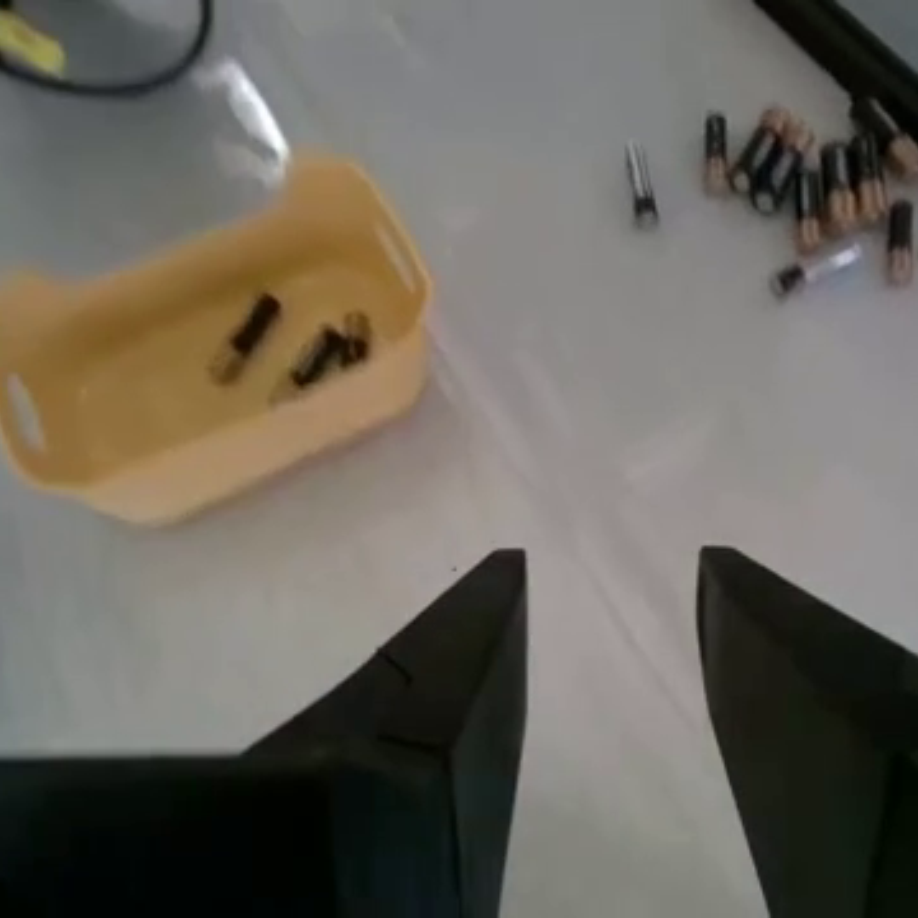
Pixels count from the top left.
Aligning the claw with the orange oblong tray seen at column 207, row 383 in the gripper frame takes 15.0 cm to the left and 3.6 cm down.
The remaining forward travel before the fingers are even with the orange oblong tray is 23.9 cm.
